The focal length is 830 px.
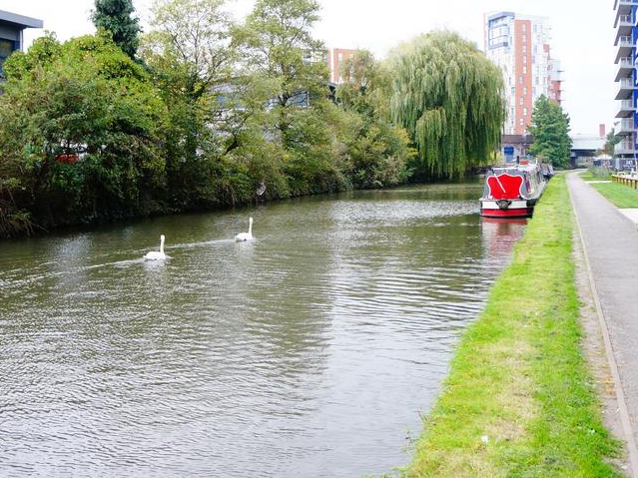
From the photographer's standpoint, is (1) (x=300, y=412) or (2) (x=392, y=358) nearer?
(1) (x=300, y=412)

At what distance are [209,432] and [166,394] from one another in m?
1.31

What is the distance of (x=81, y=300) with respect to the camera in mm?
13670

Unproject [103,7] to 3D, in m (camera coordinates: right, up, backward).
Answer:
(-10.00, 10.74, -38.14)

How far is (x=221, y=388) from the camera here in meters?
8.38

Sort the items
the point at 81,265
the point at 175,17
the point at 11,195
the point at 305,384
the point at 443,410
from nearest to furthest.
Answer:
1. the point at 443,410
2. the point at 305,384
3. the point at 81,265
4. the point at 11,195
5. the point at 175,17

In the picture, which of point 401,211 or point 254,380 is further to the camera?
point 401,211

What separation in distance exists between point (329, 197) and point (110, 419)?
41175mm

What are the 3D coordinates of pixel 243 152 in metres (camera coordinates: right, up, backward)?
(-3.72, 4.27, -40.50)

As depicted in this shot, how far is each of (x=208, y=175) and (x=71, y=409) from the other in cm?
2975

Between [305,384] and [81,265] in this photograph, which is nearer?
[305,384]

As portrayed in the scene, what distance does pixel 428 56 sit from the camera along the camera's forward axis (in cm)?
5811

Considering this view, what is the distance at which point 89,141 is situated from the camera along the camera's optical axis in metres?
27.5

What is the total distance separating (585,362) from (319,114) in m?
42.1

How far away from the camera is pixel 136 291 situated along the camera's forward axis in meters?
14.5

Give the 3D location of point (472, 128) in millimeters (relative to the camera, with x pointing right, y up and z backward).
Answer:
(11035, 7959, -59048)

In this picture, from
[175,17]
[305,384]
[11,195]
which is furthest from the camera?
[175,17]

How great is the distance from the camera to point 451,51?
5858 centimetres

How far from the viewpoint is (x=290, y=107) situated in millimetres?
47839

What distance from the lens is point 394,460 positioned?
6.26m

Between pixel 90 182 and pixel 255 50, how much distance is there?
53.1 feet

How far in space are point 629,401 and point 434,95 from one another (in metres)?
53.1

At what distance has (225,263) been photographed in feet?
59.1
